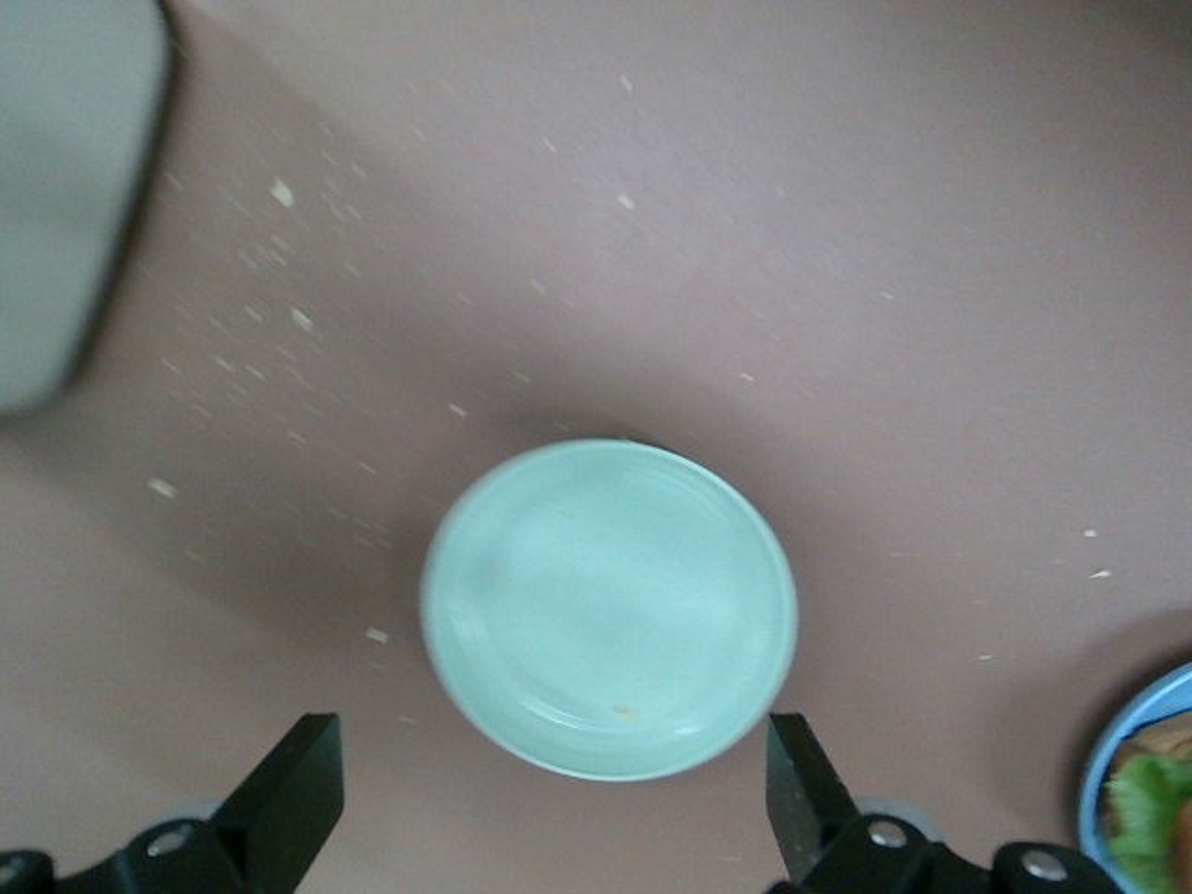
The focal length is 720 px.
[INFO] the green plate at (609, 608) breadth (cm): 20.8
[INFO] the blue plate at (1096, 775) observed depth (cm): 39.4
